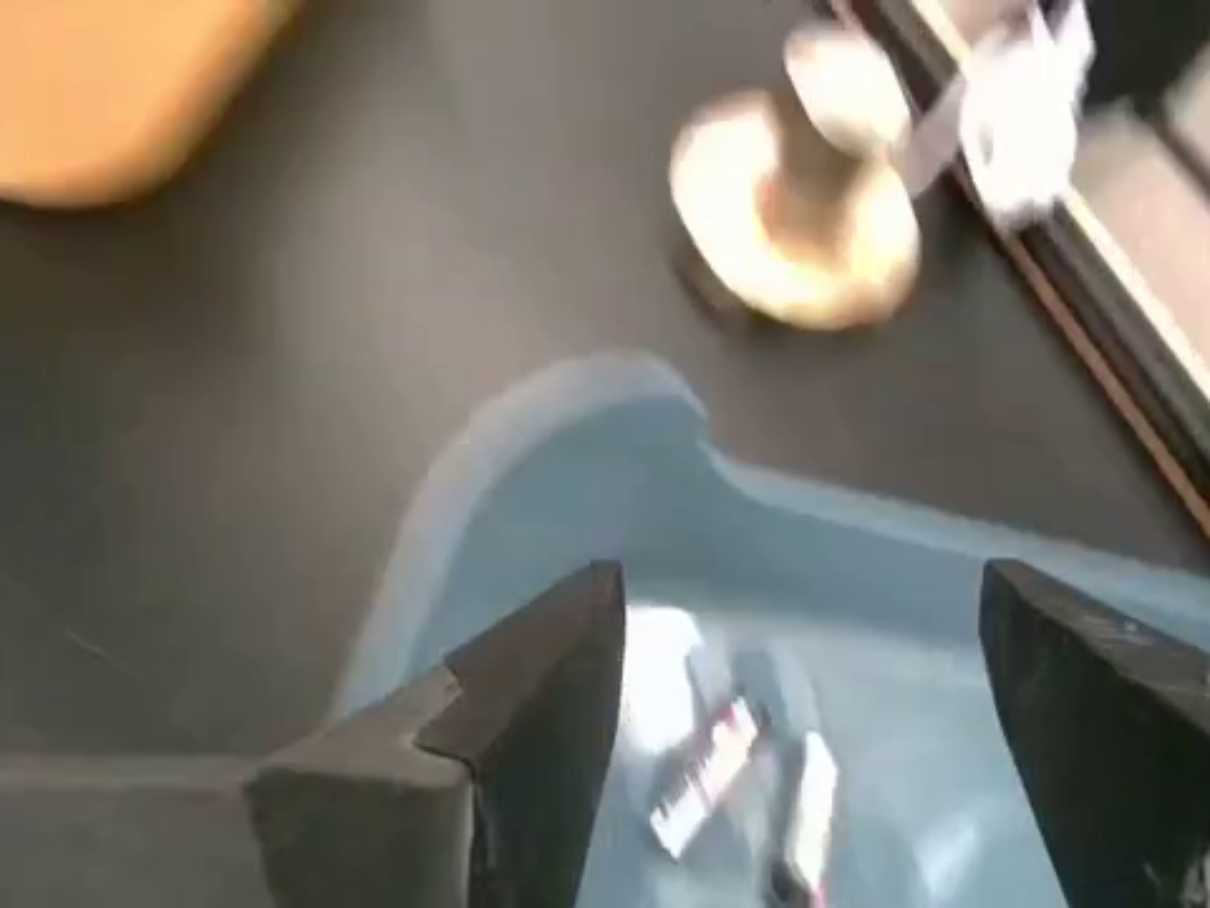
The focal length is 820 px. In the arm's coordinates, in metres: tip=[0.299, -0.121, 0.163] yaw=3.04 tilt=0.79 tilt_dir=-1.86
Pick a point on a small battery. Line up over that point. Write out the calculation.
Small battery: at (724, 755)
Where the gripper would land: (649, 726)
Offset right in the image ≈ 0.025 m
Offset up in the image ≈ -0.009 m
Image right, in the arm's axes = (cos(yaw), sin(yaw)) = (cos(3.04), sin(3.04)) = (-0.995, 0.101)
Image up, in the arm's axes = (-sin(yaw), cos(yaw)) = (-0.101, -0.995)
Move = offset right * image right + offset up * image up = 0.025 * (-0.995, 0.101) + (-0.009) * (-0.101, -0.995) = (-0.024, 0.011) m
Goal = tip + move = (0.299, -0.121) + (-0.024, 0.011) = (0.275, -0.110) m
Length of the move = sqrt((-0.024)^2 + 0.011^2) = 0.026 m
Lined up to begin with (within 0.02 m)? 0.026 >= 0.02, so no
